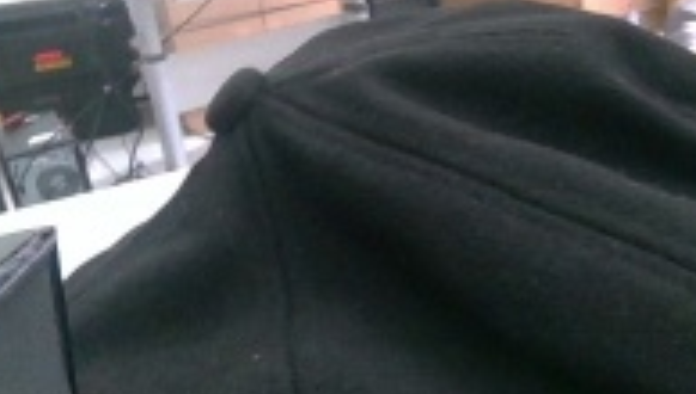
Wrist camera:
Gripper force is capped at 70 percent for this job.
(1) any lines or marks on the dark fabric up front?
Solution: Yes, seams run outward from the covered button.
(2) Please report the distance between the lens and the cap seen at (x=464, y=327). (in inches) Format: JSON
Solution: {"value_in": 6.0}
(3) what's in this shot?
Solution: A close-up of a dark cap with a button on its crown, with a cluttered work area blurred behind it.
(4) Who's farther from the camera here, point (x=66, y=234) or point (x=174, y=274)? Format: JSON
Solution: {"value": "point (x=66, y=234)"}
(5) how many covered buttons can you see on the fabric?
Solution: There is one.
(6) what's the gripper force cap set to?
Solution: It's set to 70 percent.
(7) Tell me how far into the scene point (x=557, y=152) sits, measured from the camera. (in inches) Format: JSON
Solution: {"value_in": 7.0}
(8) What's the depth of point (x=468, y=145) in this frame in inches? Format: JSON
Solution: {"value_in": 6.5}
